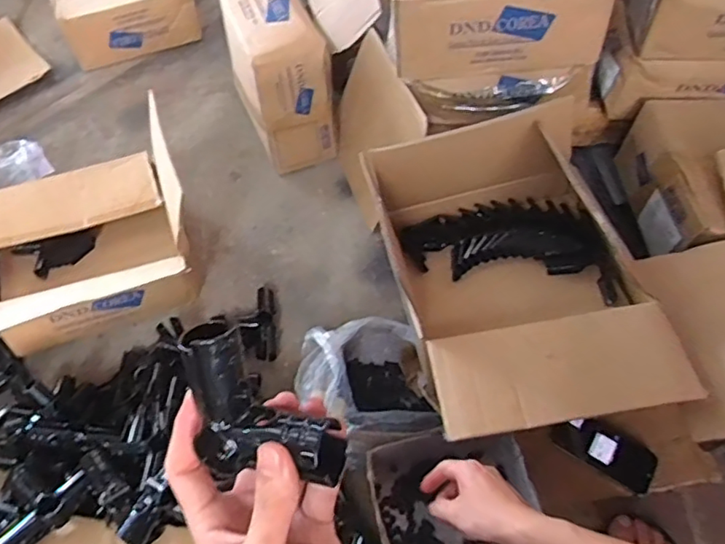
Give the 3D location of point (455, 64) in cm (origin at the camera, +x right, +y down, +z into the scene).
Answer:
(15.0, -33.5, 93.2)

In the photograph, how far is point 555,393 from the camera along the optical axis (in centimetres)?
69.6

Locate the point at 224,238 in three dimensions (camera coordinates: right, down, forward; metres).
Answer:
(-0.271, -0.067, 1.105)

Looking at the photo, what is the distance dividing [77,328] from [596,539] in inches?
32.38

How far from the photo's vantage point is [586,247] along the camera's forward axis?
858 mm

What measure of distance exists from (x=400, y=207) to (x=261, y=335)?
1.043 ft

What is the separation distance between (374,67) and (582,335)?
0.648m

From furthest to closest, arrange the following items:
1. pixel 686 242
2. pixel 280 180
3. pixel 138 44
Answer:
pixel 138 44, pixel 280 180, pixel 686 242

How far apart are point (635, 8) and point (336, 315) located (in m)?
0.721

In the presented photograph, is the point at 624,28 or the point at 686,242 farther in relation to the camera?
the point at 624,28

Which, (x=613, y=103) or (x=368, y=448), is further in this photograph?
(x=613, y=103)

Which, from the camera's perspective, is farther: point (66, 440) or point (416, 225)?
point (416, 225)

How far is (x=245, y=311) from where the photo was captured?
100.7 centimetres

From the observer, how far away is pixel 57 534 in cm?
69.2

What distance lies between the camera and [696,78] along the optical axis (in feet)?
3.063

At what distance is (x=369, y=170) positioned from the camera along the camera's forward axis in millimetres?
878

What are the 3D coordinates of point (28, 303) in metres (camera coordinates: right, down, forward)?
(-0.487, 0.046, 0.804)

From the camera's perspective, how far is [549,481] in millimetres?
825

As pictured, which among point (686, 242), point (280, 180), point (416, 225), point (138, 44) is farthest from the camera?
point (138, 44)

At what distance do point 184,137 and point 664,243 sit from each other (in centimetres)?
99.3

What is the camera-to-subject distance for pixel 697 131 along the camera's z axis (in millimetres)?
979

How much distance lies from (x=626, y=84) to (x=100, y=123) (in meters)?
1.124

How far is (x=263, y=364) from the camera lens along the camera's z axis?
0.940 metres
